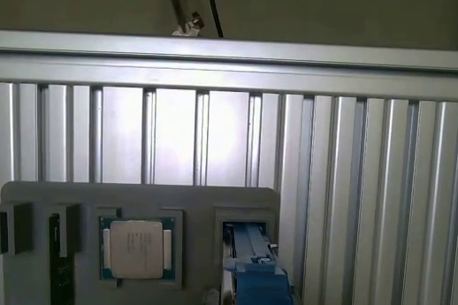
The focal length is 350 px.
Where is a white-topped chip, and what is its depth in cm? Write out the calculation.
Position in the image: (137, 240)
Edges: (136, 220), (136, 278)
Size in the image = 278 - 220 = 58 px
Physical size ≈ 4.2 cm
Depth = focal length · physical size / size in the image = 350 · 4.2 / 58 = 25.3 cm
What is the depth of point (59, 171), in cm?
26.1
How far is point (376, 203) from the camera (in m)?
0.267
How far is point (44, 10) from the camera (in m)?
1.021
